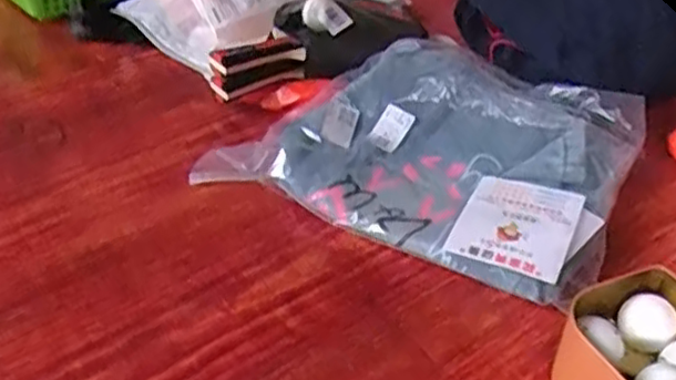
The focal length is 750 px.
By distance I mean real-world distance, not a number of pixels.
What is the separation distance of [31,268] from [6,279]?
0.80 inches

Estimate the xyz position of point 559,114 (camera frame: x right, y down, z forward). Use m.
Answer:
(0.210, -0.072, 0.710)

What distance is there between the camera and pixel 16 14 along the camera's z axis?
3.389 feet

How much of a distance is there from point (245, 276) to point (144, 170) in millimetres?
185

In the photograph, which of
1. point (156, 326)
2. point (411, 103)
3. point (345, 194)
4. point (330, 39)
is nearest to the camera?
point (156, 326)

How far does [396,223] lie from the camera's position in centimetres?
63.0

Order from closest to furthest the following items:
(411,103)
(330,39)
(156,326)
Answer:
1. (156,326)
2. (411,103)
3. (330,39)

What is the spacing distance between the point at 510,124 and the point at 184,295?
34.1cm

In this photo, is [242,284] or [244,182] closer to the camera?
[242,284]

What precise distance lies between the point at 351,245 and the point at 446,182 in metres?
0.111

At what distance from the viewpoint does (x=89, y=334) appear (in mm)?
547

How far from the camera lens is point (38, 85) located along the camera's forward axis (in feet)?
2.858

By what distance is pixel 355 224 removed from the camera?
62.8cm

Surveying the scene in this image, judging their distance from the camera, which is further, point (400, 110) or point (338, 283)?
point (400, 110)

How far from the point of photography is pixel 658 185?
2.326 ft

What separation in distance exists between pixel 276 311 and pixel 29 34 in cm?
64.6

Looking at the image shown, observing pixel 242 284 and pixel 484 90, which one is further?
pixel 484 90

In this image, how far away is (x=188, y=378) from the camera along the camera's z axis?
51.3cm

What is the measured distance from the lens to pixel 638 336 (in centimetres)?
50.8

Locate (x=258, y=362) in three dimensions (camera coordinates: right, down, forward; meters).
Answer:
(-0.056, 0.122, 0.526)

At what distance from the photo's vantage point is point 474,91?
71.8cm

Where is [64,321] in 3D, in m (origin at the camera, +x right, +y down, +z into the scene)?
(-0.203, 0.098, 0.557)

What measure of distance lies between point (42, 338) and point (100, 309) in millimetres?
46
